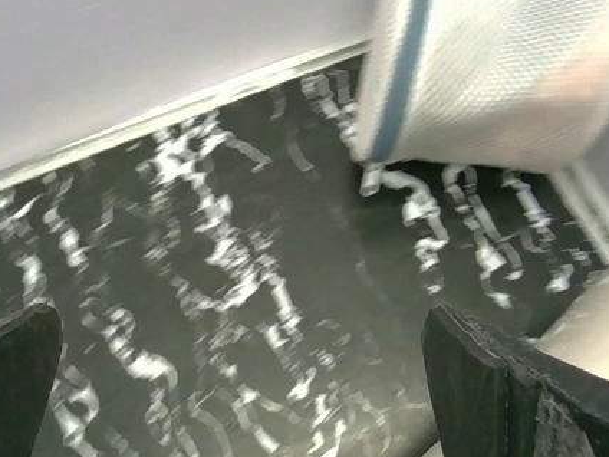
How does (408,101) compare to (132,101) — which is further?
(132,101)

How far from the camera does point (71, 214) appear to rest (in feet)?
1.495

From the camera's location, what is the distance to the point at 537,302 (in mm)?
424

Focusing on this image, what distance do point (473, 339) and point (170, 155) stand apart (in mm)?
389

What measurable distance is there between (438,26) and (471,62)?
1.06 inches

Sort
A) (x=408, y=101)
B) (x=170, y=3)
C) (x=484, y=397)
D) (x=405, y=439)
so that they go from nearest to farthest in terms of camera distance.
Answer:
(x=484, y=397) < (x=408, y=101) < (x=405, y=439) < (x=170, y=3)

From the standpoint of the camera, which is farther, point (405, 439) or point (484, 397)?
point (405, 439)

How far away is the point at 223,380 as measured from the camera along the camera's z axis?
406mm

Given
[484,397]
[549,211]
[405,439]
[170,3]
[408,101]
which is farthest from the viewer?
[549,211]

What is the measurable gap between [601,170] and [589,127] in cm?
10.8

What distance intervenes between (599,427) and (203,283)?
37.3cm

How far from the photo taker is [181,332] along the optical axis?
0.418 metres

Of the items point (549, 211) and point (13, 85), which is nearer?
point (13, 85)

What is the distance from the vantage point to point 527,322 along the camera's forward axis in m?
0.419

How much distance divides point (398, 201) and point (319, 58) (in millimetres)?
140

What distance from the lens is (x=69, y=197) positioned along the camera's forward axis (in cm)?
46.1

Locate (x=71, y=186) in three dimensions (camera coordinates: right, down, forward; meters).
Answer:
(-0.178, -0.032, 0.465)

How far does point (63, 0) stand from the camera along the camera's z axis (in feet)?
1.261

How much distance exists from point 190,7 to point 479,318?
289 millimetres

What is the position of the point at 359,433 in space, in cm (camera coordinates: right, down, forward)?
(3.4, 12.9, 39.1)

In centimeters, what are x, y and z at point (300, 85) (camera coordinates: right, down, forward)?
(-0.4, -11.3, 49.8)

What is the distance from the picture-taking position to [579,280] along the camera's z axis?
0.430m

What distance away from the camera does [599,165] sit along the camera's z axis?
0.465 meters
